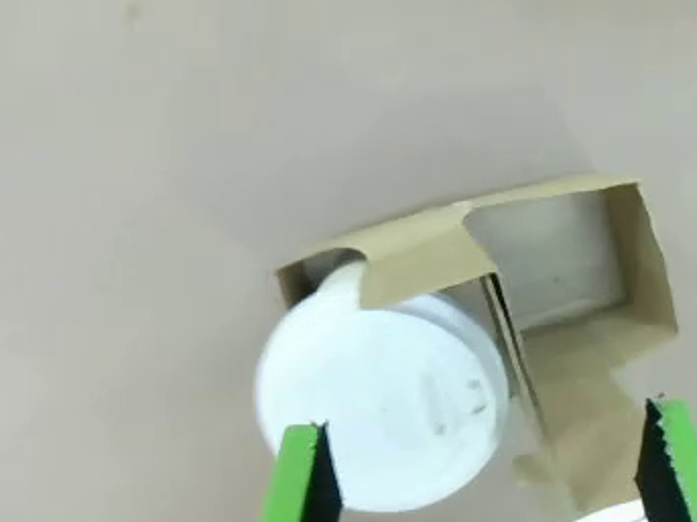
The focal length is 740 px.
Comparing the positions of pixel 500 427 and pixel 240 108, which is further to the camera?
pixel 240 108

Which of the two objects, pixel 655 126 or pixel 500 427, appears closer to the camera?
pixel 500 427

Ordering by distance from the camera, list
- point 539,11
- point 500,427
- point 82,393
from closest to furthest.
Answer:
point 500,427, point 539,11, point 82,393

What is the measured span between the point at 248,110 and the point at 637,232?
0.231m

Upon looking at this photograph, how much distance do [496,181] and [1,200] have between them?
0.310m

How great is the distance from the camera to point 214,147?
0.426 meters

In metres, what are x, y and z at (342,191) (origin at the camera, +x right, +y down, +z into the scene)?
(-0.004, -0.040, 0.426)

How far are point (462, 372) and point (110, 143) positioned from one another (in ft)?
0.911

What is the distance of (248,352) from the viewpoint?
1.446 feet

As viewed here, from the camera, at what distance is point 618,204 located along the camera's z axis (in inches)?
15.74

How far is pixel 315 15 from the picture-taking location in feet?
1.352

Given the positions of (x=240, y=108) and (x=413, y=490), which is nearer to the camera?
(x=413, y=490)

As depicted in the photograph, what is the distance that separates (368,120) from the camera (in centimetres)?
41.9

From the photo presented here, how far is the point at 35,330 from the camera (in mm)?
448

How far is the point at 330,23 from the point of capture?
16.23 inches

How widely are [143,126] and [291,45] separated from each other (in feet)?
0.329

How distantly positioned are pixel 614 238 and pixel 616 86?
92mm

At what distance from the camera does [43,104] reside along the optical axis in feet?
1.404

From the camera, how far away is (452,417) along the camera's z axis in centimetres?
25.6

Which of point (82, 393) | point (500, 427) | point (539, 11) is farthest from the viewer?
point (82, 393)

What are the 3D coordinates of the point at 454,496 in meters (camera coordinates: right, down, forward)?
(0.065, 0.150, 0.449)

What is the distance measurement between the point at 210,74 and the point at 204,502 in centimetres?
26.7

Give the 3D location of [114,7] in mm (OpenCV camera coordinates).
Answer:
(-145, -153, 418)
